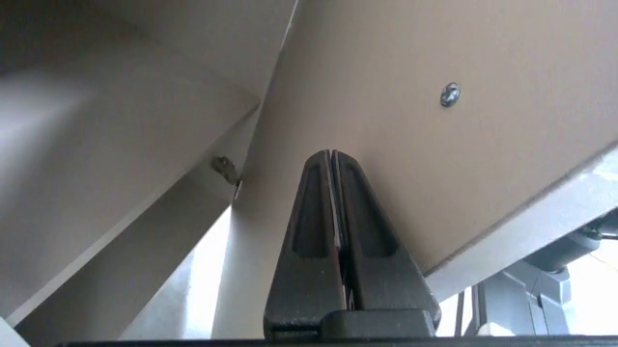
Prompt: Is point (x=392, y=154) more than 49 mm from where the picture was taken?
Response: Yes.

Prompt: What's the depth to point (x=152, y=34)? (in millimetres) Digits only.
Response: 440

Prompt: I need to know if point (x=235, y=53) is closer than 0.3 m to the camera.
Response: No.

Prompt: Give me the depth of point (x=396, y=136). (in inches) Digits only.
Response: 4.7

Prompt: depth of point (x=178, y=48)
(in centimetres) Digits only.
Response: 44.3

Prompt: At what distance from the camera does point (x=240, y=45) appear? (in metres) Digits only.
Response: 0.421

